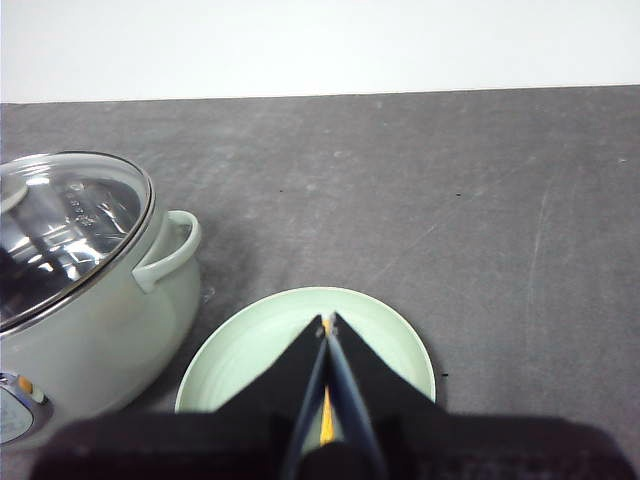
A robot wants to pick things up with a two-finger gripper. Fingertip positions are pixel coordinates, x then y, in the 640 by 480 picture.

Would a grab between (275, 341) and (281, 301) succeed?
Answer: No

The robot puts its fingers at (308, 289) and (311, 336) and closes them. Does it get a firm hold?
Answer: Yes

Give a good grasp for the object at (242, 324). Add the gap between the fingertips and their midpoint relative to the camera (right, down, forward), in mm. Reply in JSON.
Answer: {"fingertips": [[327, 282], [329, 334]], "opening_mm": 64, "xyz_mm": [0, 65, 429]}

